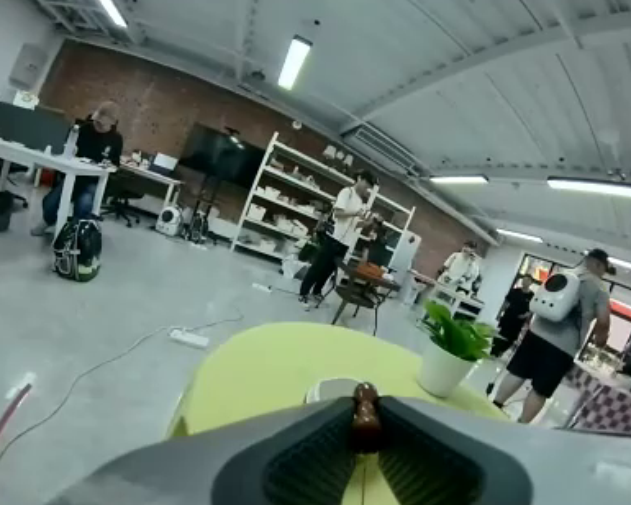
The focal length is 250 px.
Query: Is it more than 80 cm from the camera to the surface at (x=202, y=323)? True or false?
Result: True
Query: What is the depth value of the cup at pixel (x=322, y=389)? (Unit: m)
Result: 0.251 m
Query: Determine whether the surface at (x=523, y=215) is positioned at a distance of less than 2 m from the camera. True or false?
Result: False
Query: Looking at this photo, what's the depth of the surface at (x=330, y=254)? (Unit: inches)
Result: 106.6 in
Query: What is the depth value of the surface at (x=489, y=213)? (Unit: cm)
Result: 438.1 cm
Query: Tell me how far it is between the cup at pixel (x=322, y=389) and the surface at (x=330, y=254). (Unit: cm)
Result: 246.5 cm
